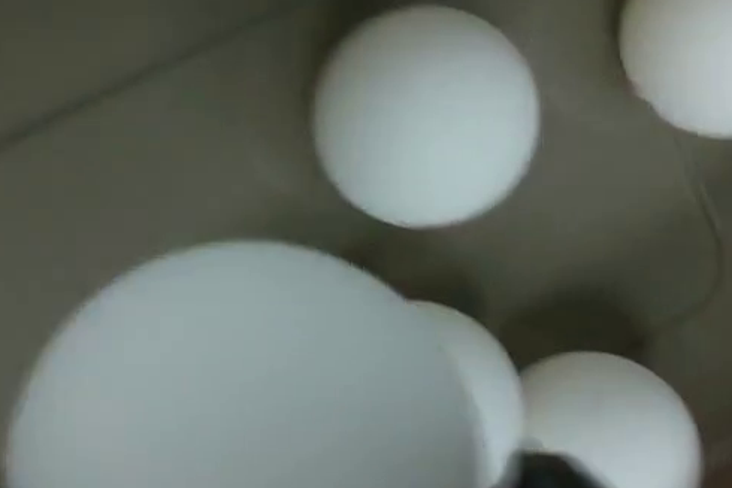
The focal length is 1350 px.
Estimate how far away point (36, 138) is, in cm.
23.5
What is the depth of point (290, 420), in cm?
10.2
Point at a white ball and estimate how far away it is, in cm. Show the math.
Pixel: (429, 90)
Endpoints: (316, 138), (537, 94)
Apparent size = √((537 − 316)² + (138 − 94)²) = 225 px
True size ≈ 3.9 cm
Depth = focal length × true size / apparent size = 1350 × 3.9 / 225 = 23.4 cm
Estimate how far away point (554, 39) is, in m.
0.272
